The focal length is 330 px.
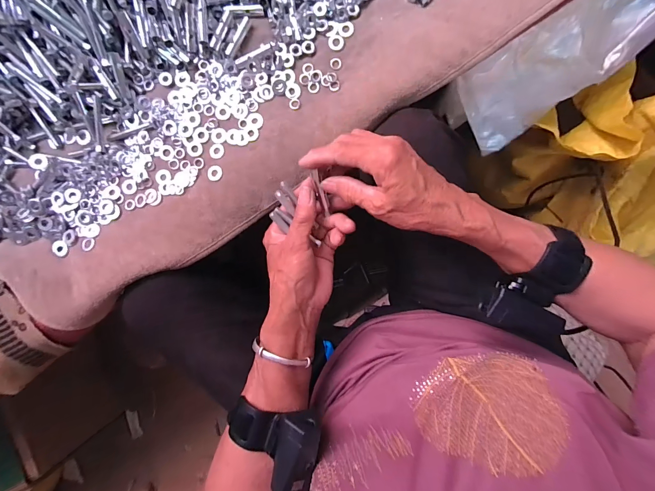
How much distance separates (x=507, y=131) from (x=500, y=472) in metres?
0.38

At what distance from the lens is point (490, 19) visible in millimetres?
337

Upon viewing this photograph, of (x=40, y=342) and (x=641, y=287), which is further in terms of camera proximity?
(x=40, y=342)

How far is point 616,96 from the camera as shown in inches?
18.63

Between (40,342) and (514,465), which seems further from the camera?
(40,342)

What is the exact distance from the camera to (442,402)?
0.27m

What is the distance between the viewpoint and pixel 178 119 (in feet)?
1.19

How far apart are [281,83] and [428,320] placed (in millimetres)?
308

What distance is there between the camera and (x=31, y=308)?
0.37 m

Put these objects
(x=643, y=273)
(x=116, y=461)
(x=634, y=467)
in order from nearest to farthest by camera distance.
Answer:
(x=634, y=467), (x=643, y=273), (x=116, y=461)

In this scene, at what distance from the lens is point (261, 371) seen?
0.30 meters

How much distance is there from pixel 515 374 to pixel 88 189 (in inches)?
18.23

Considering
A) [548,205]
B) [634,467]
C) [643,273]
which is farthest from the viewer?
[548,205]

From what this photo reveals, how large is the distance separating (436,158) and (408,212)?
11.1cm

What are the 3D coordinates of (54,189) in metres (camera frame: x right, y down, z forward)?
(-0.301, -0.061, 0.364)

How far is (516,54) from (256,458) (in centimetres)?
49.7

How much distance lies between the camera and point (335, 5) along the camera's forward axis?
0.35 meters

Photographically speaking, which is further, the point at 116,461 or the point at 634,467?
the point at 116,461

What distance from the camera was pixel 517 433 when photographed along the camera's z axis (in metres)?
0.23

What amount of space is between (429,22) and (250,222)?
0.940 feet

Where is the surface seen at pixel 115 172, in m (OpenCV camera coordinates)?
(-0.237, -0.082, 0.369)

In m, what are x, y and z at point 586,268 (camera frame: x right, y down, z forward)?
(0.205, 0.019, 0.262)

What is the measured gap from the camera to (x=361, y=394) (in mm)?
323
